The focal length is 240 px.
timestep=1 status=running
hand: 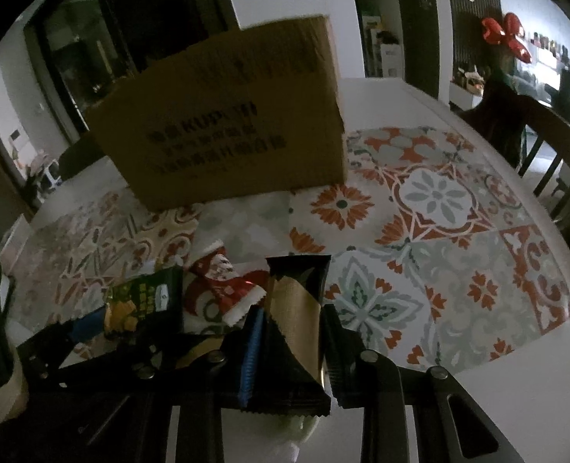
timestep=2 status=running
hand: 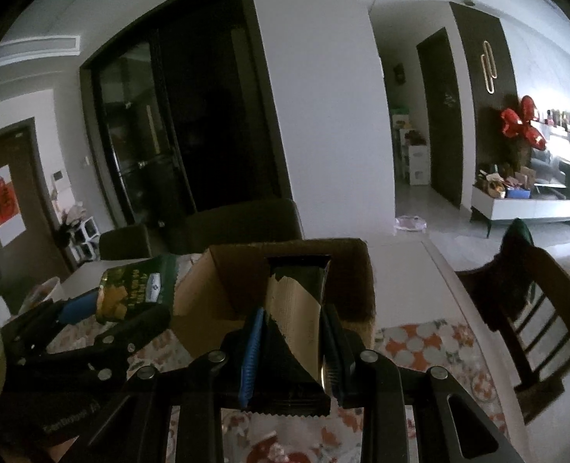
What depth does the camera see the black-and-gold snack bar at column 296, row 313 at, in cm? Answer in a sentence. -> It's 11.0 cm away.
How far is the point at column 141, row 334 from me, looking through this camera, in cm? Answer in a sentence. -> That's 10.2 cm.
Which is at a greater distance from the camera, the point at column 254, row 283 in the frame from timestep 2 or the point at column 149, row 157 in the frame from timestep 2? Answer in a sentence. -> The more distant is the point at column 149, row 157 in the frame from timestep 2.
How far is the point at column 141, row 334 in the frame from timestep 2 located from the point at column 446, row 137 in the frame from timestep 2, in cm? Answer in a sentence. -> They're about 311.6 cm apart.
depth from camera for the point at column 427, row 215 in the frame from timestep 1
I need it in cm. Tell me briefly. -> 16.9 cm, roughly.
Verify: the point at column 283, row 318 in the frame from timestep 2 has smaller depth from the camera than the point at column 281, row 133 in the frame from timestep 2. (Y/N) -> Y
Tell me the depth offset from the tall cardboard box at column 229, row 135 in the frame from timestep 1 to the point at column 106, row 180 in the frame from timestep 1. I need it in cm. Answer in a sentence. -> The point at column 106, row 180 in the frame from timestep 1 is 23.8 cm farther back.
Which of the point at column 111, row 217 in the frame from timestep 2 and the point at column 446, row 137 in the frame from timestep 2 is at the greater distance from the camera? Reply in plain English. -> The point at column 446, row 137 in the frame from timestep 2, by depth.
